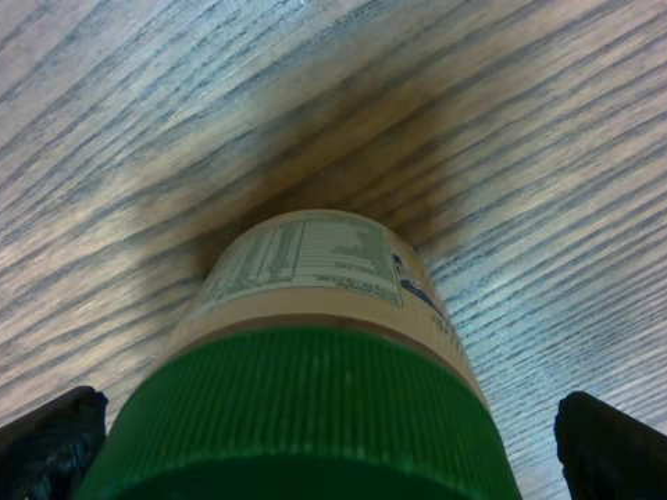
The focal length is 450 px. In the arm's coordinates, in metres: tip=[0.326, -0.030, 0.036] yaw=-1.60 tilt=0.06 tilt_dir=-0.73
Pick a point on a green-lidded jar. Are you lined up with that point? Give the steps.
Green-lidded jar: at (307, 400)
Where the gripper would land: (337, 311)
Gap right in the image ≈ -0.006 m
Gap up in the image ≈ 0.028 m (as if seen from straight overhead; perspective puts the point's pixel below the landing spot)
Image right, in the arm's axes = (cos(yaw), sin(yaw)) = (cos(-1.60), sin(-1.60)) = (-0.029, -1.000)
Image up, in the arm's axes = (-sin(yaw), cos(yaw)) = (1.000, -0.029)
Move = gap right × image right + gap up × image up = -0.006 × (-0.029, -1.000) + 0.028 × (1.000, -0.029) = (0.028, 0.005) m
Target = tip + move = (0.326, -0.030) + (0.028, 0.005) = (0.354, -0.025) m
Distance to move = √(0.028² + 0.005²) = 0.028 m
Lined up (within 0.02 m)? 0.028 ≥ 0.02, so no
